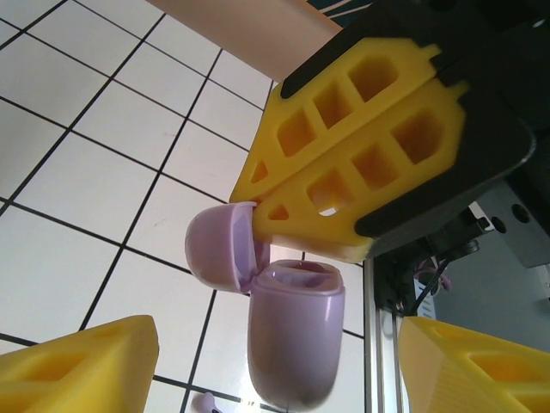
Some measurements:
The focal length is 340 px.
Seen from the camera, the spot at pixel <526, 55> lies at a depth of 7cm.
Of the spot at pixel <216, 291> and the spot at pixel <397, 142>, the one sitting further away is the spot at pixel <216, 291>.
The segment joining the spot at pixel <48, 196> and the spot at pixel <216, 291> has a length of 18cm.
The z-distance from the camera to the spot at pixel <79, 65> is 40cm.
Looking at the spot at pixel <354, 323> and the spot at pixel <46, 171>, the one further back is the spot at pixel <354, 323>.
Along the camera's viewing axis, the spot at pixel <48, 196> is 31cm out.
A straight line from the spot at pixel <79, 65> to the spot at pixel <46, 171> would be 16cm long.
